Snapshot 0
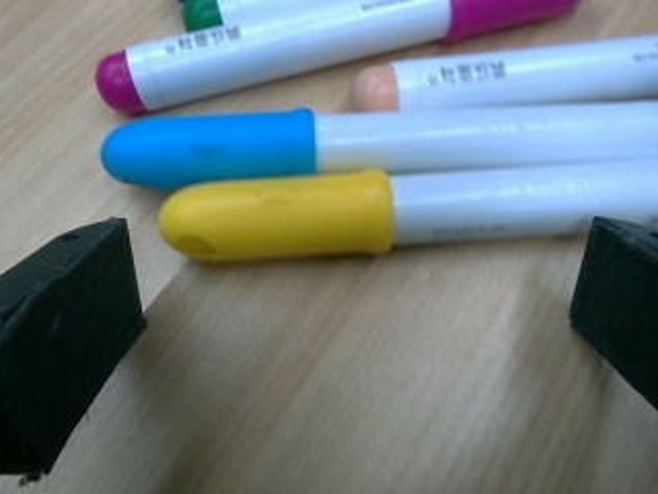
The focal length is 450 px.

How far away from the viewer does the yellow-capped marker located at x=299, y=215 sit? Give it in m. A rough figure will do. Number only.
0.09
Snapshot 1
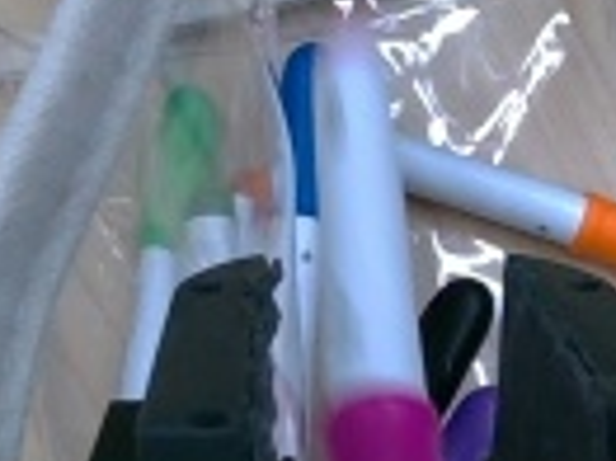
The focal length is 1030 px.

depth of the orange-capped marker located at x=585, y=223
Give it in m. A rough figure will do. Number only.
0.27
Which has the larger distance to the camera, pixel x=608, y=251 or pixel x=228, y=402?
pixel x=608, y=251
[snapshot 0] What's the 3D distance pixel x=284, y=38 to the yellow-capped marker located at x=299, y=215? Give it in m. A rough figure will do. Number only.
0.05
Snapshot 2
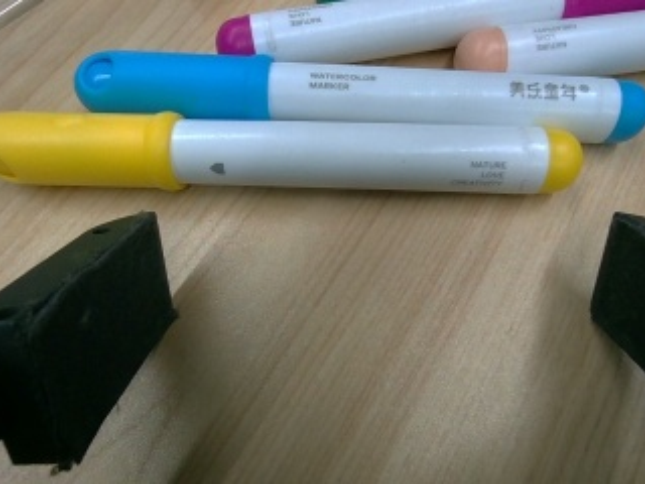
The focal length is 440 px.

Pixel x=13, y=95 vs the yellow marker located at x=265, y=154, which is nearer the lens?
yellow marker located at x=265, y=154
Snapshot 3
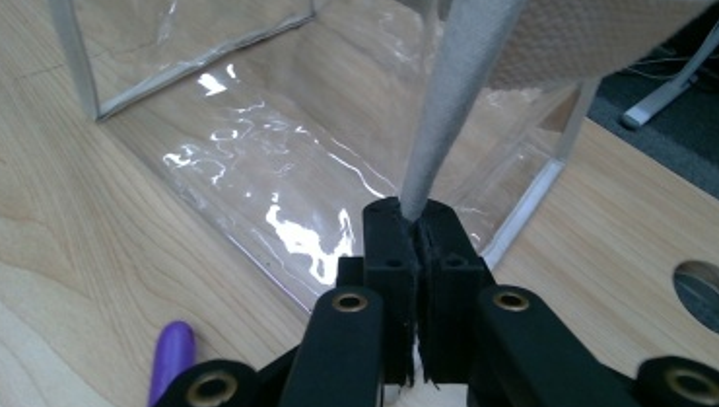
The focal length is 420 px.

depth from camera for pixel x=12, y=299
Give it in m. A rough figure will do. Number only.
0.19
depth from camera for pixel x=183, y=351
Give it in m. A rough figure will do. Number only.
0.18
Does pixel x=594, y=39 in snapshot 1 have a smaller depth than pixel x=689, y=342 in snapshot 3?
no
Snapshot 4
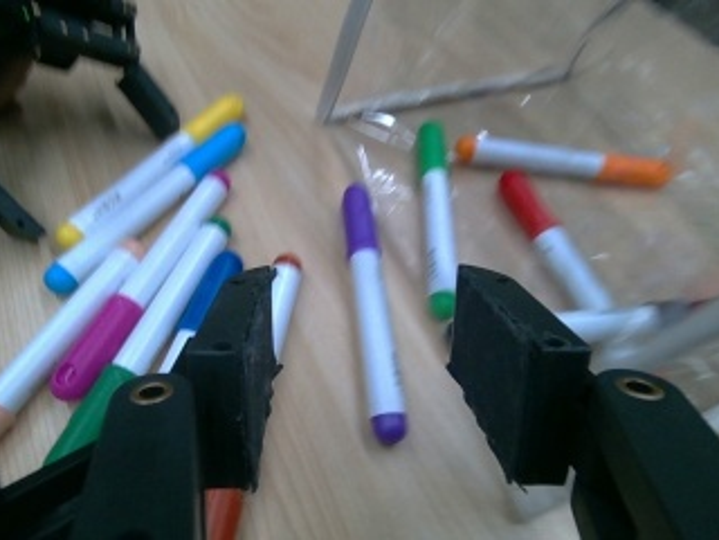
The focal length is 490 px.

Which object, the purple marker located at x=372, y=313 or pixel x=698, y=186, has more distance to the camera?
pixel x=698, y=186
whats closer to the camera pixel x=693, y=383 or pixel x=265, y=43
pixel x=693, y=383
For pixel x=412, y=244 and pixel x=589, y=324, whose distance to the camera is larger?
pixel x=412, y=244
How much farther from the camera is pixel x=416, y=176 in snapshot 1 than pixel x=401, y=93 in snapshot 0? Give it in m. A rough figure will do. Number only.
0.18
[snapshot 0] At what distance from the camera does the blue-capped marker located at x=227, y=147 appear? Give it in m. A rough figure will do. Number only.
0.10
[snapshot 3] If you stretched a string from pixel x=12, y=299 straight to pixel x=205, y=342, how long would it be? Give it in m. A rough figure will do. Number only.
0.09
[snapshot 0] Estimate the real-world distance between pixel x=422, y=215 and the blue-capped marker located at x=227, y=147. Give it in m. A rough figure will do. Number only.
0.04
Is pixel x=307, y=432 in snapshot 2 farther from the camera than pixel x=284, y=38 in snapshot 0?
no
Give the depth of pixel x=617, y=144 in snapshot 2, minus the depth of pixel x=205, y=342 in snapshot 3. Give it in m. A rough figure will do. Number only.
-0.08
